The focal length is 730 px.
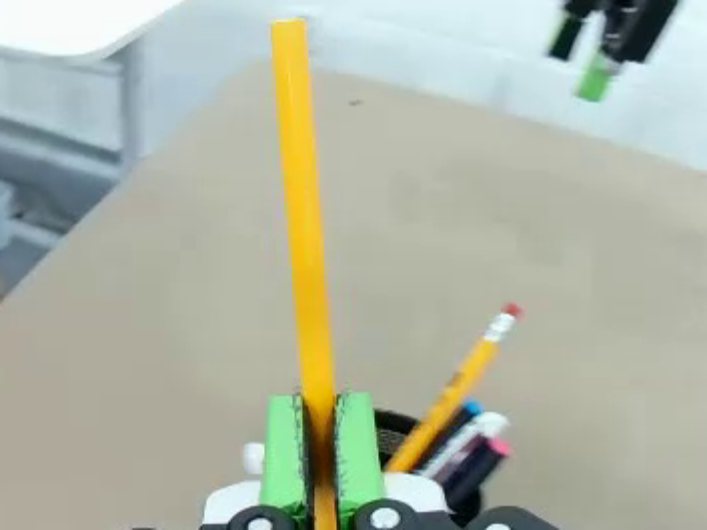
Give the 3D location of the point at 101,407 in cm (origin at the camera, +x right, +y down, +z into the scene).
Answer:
(-14.3, 8.2, 39.3)

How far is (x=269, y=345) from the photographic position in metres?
0.455

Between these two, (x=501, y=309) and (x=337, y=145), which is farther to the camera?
(x=337, y=145)

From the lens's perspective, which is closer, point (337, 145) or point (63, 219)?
point (337, 145)

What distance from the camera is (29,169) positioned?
201.4 centimetres

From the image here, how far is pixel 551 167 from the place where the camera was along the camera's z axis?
0.701 m

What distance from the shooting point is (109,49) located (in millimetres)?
794

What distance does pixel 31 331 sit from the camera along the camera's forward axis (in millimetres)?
426

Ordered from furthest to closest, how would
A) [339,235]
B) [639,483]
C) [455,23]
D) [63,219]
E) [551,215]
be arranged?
[63,219] > [455,23] > [551,215] > [339,235] > [639,483]

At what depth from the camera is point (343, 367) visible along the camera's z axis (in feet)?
1.475

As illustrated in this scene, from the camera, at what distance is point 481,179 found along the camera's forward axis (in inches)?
25.80

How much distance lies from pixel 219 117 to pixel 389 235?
0.217m

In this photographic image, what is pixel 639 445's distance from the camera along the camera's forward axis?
434 millimetres

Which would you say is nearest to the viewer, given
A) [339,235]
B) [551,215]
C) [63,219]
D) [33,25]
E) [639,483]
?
[639,483]

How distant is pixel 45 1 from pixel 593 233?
756 mm

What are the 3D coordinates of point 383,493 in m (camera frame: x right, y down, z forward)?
(0.005, 0.037, 0.113)

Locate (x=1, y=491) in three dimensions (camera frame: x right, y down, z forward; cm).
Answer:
(-18.1, 12.0, 33.5)

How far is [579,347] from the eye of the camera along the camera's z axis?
0.499 metres

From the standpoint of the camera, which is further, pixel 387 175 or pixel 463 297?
pixel 387 175

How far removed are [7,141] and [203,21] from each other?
2.886ft

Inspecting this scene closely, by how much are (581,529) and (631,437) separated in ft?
0.283

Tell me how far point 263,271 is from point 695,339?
33.7 cm

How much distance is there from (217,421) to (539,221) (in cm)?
34.6
